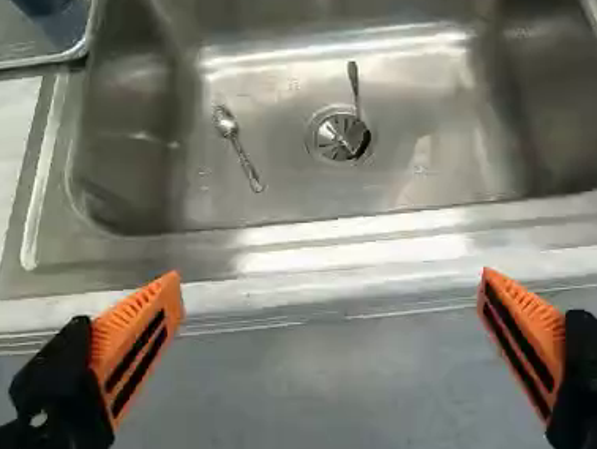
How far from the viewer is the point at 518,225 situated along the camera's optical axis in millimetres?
308

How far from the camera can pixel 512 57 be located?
48.1cm

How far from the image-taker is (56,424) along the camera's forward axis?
0.113 meters

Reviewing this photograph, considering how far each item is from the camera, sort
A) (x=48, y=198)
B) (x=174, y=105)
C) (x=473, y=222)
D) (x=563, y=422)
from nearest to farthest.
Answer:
1. (x=563, y=422)
2. (x=473, y=222)
3. (x=48, y=198)
4. (x=174, y=105)

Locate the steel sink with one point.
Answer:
(345,214)

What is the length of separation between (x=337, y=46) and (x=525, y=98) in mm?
295

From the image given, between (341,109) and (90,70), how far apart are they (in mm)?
333

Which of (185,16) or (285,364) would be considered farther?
(285,364)

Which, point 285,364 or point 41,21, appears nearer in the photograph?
point 41,21

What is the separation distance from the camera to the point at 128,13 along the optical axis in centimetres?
45.7

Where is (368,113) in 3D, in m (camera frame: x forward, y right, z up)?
(0.568, 0.108, 0.173)

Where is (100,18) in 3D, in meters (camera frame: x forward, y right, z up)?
(0.425, -0.224, 0.234)

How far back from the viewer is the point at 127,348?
14.4cm

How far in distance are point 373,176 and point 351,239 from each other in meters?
0.254

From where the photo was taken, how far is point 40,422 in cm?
11.2

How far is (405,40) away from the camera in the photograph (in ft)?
1.897

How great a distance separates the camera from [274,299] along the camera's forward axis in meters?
0.325

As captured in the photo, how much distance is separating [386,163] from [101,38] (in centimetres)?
39.2
